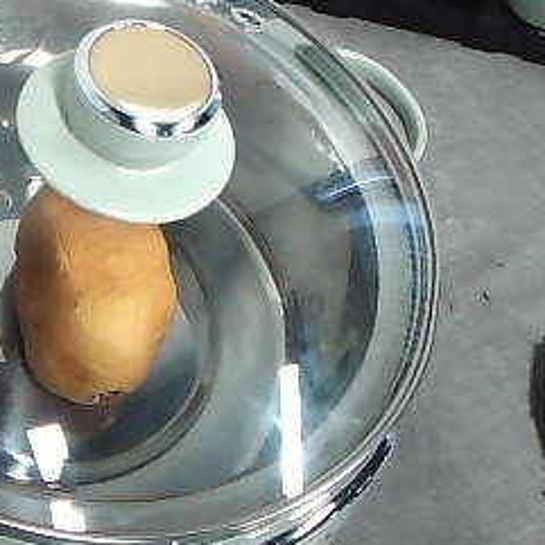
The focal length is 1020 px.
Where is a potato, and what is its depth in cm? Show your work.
Pixel: (96, 288)
Edges: (16, 278), (167, 333)
Span in pixels = sqrt((167 - 16)**2 + (333 - 278)**2) = 161 px
Real span ~ 6.1 cm
Distance = focal length * real span / span in pixels = 1020 * 6.1 / 161 = 38.6 cm
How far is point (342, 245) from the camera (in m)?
0.409
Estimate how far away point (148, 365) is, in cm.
37.4
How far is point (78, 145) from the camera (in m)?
0.310
